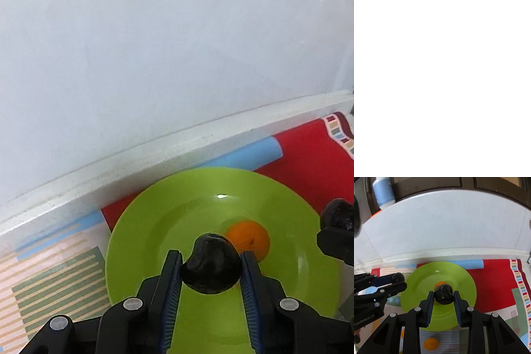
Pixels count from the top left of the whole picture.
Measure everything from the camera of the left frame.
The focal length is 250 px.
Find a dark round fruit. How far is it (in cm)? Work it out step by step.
Position in the image: (212, 271)
Opposite edges: (199, 293), (227, 239)
Size in the image = sqrt((227 - 199)^2 + (293 - 239)^2) = 61 px
Actual size: about 2.8 cm
Depth = focal length * actual size / size in the image = 250 * 2.8 / 61 = 11.5 cm
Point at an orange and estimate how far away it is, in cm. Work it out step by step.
Position in the image: (250, 240)
Opposite edges: (233, 223), (267, 254)
Size in the image = sqrt((267 - 233)^2 + (254 - 223)^2) = 46 px
Actual size: about 4.2 cm
Depth = focal length * actual size / size in the image = 250 * 4.2 / 46 = 22.8 cm
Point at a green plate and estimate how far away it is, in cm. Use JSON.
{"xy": [148, 227], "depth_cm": 23.1}
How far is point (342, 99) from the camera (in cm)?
41.8
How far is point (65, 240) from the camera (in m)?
0.212
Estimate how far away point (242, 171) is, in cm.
28.4
